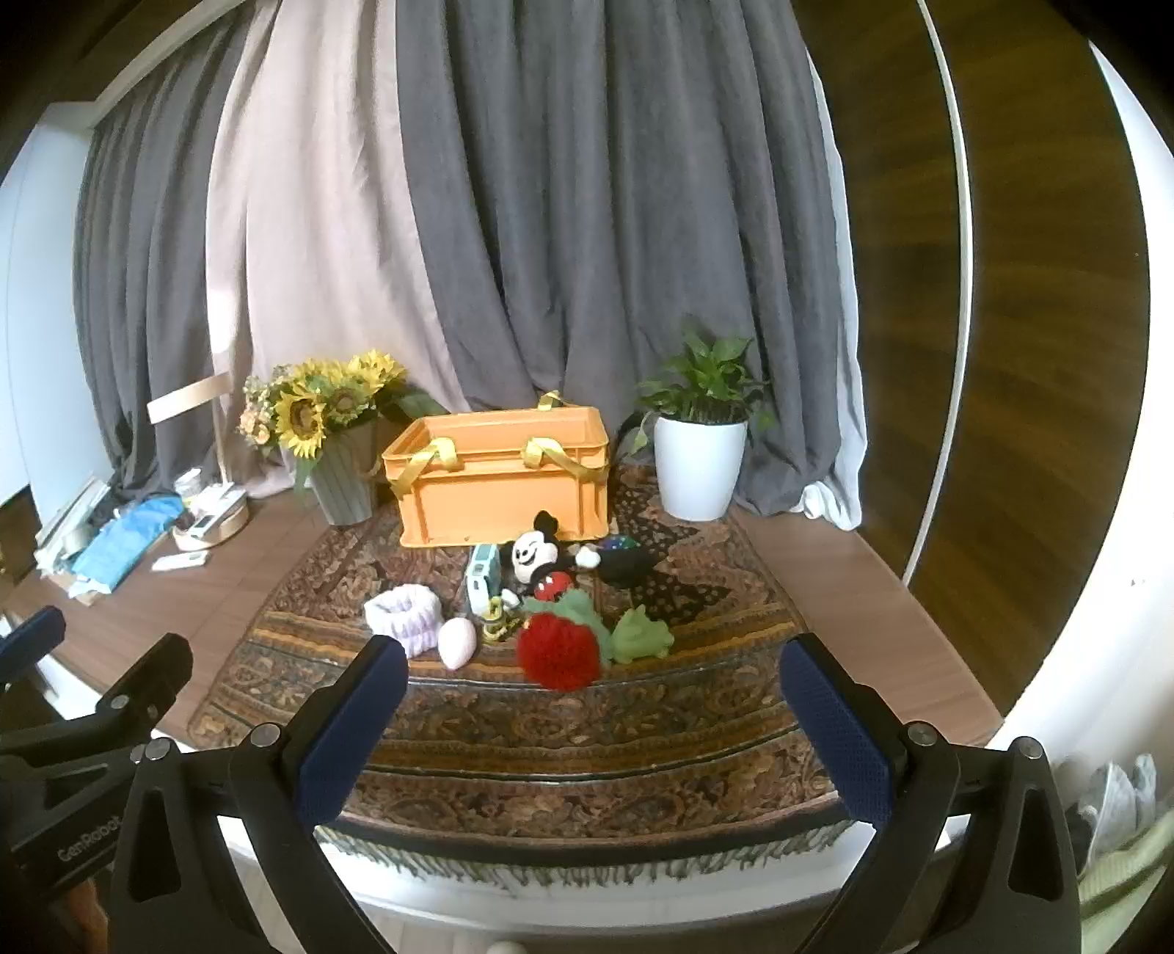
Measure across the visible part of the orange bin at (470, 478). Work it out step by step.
Actual size ≈ 28.1 cm
Opposite edges: (389, 481), (607, 471)
Apparent size = √((607 − 389)² + (481 − 471)²) = 218 px
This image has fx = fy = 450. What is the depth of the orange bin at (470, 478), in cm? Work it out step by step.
Depth = focal length × actual size ÷ apparent size = 450 × 28.1 ÷ 218 = 58.0 cm
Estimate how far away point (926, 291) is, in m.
0.40
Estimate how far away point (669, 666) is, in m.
0.41
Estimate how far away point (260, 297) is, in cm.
60.5
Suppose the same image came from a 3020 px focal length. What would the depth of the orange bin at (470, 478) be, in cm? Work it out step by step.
Depth = focal length × actual size ÷ apparent size = 3020 × 28.1 ÷ 218 = 389.3 cm
